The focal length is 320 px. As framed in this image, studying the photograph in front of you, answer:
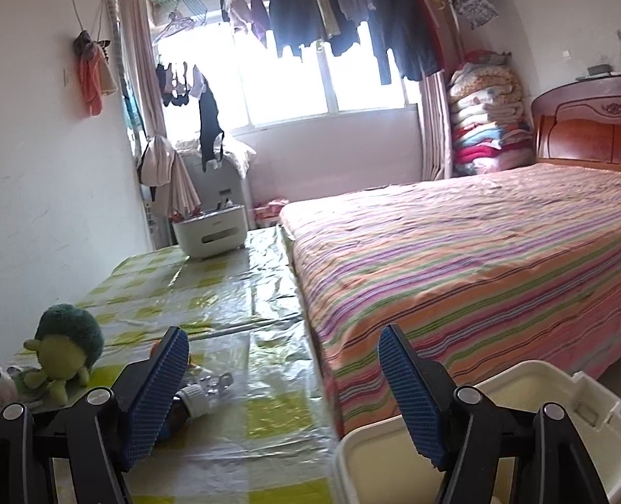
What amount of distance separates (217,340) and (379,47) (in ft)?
8.558

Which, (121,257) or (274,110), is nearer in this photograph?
(121,257)

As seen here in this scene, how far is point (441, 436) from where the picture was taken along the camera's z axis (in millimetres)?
66

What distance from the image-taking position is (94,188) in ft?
3.672

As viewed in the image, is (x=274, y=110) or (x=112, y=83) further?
(x=274, y=110)

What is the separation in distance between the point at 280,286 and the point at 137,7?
2086 mm

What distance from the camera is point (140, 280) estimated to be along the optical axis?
0.758m

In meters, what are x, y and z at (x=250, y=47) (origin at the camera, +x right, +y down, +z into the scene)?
(-0.487, -1.799, 2.386)

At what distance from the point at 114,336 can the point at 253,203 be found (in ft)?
7.868

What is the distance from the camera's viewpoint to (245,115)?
2.589 m

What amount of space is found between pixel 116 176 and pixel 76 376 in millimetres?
1348

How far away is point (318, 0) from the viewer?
1844mm

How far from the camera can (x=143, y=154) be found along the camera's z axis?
1.656m

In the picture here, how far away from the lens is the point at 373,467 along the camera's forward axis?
0.207 meters

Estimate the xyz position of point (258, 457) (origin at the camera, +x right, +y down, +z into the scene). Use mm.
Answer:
(-37, 158, 209)

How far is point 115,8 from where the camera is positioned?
4.044 ft

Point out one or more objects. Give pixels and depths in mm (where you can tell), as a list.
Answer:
- white bin (615, 447)
- brown bottle (188, 406): 245 mm
- bed (463, 264): 488 mm
- green plush toy (68, 348): 298 mm
- white appliance (209, 233): 833 mm
- long table (228, 458): 208 mm

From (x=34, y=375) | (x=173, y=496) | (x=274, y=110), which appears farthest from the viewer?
(x=274, y=110)
